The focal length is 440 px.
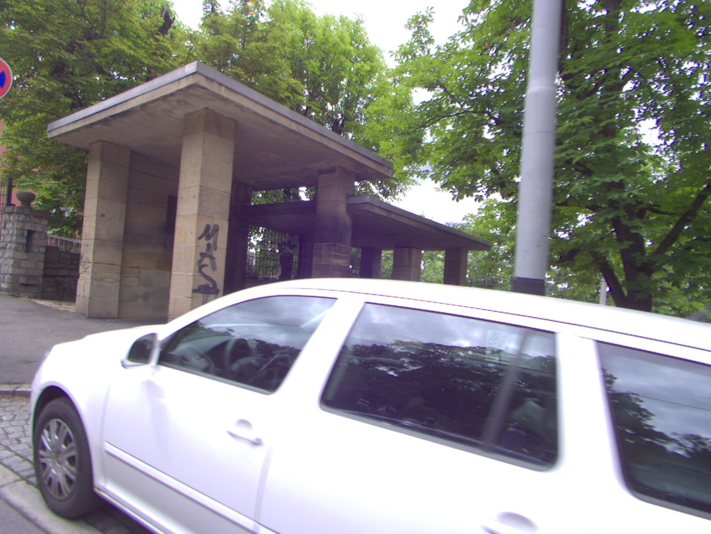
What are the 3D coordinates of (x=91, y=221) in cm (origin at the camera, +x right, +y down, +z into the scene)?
(-463, -76, 753)

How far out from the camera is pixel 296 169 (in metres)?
8.45

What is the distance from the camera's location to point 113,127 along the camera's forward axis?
676 centimetres

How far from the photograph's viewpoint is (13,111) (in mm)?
8613

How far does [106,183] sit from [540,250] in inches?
284

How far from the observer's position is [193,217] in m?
5.72

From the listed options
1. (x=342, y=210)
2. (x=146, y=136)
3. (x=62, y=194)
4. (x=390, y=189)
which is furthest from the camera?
(x=390, y=189)

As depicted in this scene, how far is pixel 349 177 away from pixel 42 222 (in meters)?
6.73

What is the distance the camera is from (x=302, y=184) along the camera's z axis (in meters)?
9.51

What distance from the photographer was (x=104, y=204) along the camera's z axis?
754 centimetres

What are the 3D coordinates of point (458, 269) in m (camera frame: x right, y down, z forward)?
(2.95, 0.07, 12.74)

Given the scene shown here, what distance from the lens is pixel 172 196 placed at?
883 centimetres

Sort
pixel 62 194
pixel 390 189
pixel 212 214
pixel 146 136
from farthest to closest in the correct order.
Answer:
pixel 390 189 → pixel 62 194 → pixel 146 136 → pixel 212 214

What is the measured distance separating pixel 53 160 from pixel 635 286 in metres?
11.5

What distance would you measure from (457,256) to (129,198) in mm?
8587

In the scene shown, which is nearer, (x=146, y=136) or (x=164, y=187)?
(x=146, y=136)

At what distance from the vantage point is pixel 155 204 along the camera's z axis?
8.55 metres

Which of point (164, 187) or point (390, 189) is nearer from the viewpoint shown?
point (164, 187)

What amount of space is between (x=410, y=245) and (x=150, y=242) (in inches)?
222

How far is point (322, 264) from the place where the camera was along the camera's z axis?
812 cm

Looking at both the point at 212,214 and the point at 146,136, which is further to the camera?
the point at 146,136

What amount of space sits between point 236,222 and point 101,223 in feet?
9.60

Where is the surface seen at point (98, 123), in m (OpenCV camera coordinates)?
(-3.94, -2.11, 6.63)
